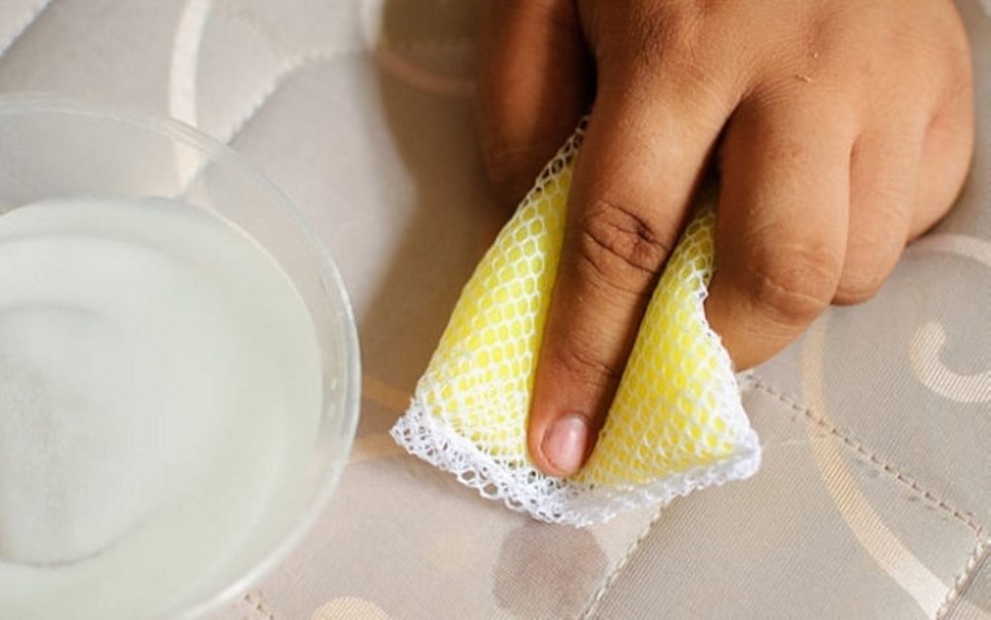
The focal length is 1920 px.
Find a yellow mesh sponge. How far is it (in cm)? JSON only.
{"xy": [645, 410], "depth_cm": 39.7}
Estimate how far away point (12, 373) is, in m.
0.394
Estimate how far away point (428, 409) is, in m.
0.408
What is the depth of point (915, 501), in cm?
42.2
